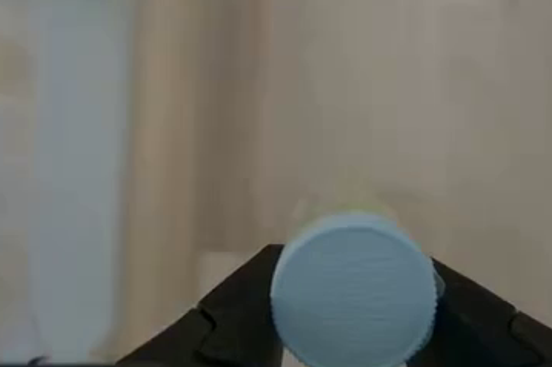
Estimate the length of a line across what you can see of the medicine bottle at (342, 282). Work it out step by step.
Actual span: about 2.6 cm
Edge pixels: (280, 256), (433, 321)
Apparent span = sqrt((433 - 280)^2 + (321 - 256)^2) = 166 px
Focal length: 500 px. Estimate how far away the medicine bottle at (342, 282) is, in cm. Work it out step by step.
Distance from the camera = focal length * actual span / apparent span = 500 * 2.6 / 166 = 7.8 cm
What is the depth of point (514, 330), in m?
0.068
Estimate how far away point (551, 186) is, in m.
0.195
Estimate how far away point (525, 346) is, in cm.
6.4
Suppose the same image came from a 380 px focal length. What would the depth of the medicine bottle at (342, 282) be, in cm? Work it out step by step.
Distance from the camera = focal length * actual span / apparent span = 380 * 2.6 / 166 = 6.0 cm
